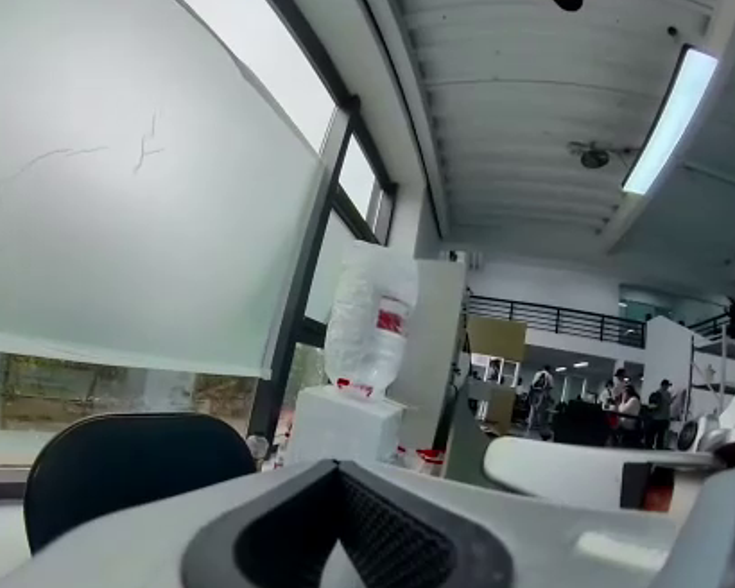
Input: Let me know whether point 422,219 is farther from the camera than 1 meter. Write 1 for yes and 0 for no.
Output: 1
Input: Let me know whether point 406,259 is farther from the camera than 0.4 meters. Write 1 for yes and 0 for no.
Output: 1
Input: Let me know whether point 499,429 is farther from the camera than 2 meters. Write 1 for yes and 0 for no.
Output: 1
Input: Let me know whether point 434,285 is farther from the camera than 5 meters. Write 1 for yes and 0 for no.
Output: 0
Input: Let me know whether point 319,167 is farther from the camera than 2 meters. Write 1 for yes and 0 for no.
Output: 0
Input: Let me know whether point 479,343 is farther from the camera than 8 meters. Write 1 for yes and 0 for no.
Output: 0
